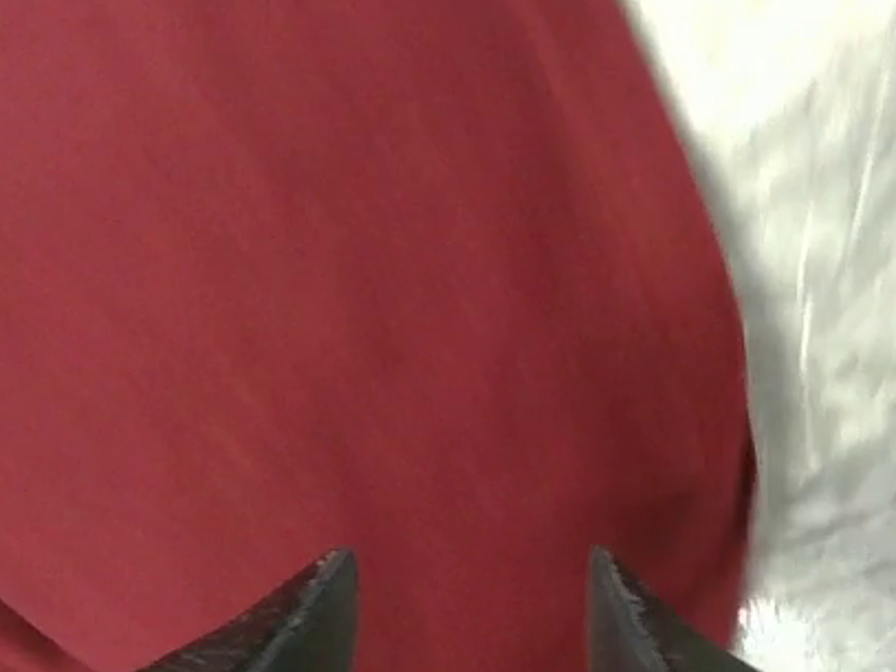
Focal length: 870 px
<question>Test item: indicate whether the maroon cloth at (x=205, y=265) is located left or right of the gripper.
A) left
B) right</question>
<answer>A</answer>
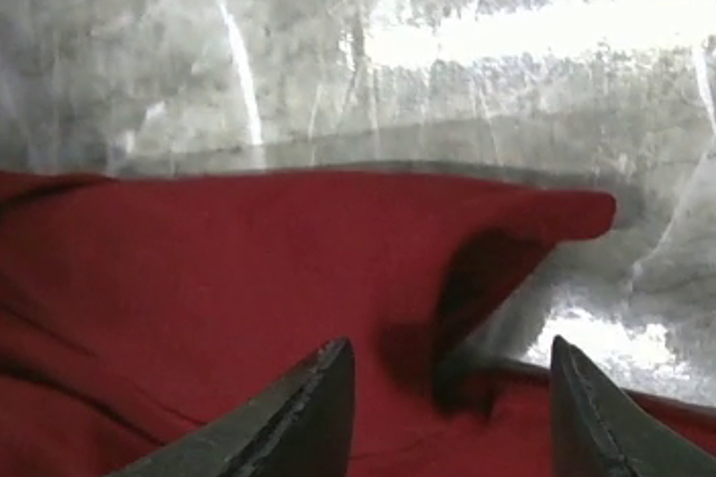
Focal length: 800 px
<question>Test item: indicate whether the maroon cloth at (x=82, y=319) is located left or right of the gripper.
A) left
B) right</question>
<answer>A</answer>
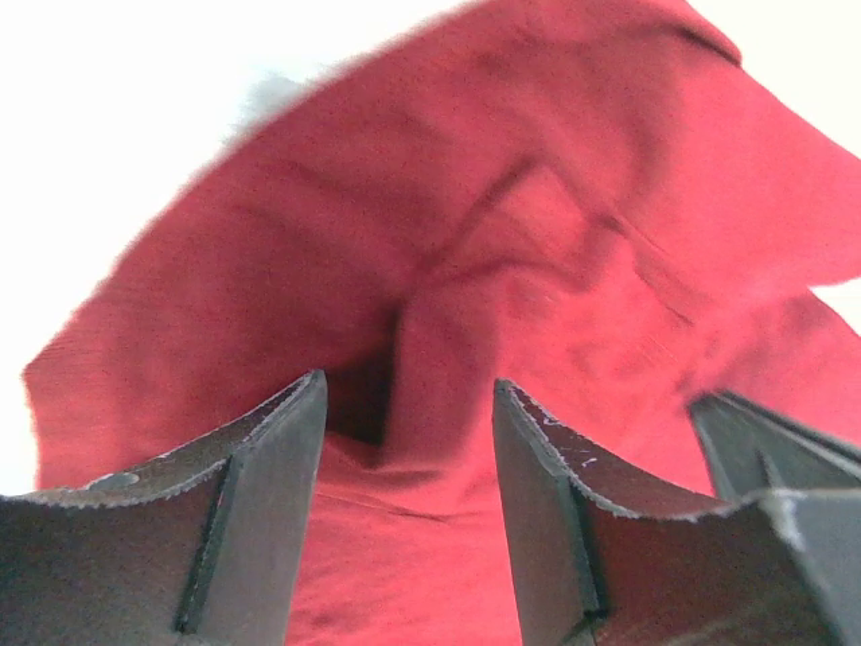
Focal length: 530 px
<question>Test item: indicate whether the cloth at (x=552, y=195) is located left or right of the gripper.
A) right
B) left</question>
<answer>A</answer>
